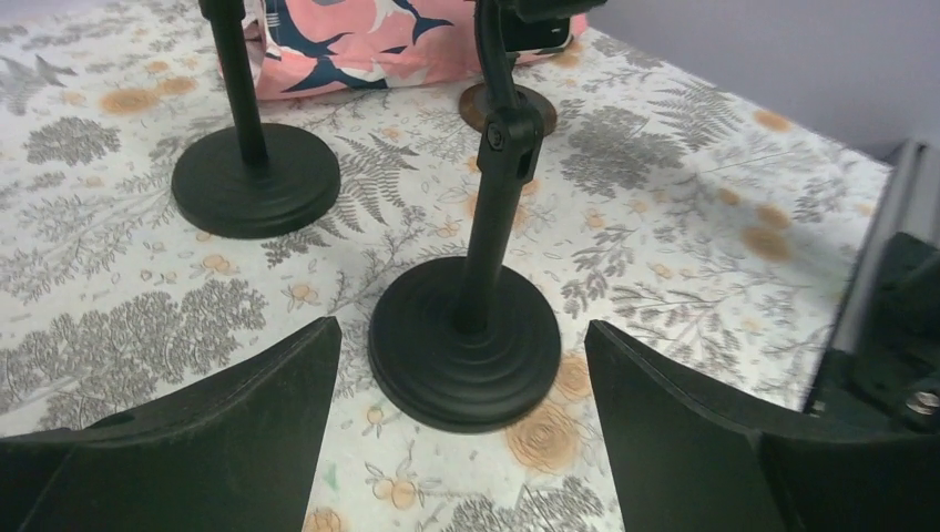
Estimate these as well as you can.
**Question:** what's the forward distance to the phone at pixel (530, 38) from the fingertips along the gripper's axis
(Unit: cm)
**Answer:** 31.7

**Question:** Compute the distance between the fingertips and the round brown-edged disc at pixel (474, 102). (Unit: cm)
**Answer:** 34.1

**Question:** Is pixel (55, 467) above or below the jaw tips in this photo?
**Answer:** below

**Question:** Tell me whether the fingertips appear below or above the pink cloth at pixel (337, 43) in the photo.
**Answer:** below

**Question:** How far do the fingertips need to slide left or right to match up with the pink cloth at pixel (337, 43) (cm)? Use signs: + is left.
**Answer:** +11.7

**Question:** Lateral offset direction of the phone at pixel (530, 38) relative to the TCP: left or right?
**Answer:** right

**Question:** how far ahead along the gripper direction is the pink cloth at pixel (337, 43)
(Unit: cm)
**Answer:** 33.9

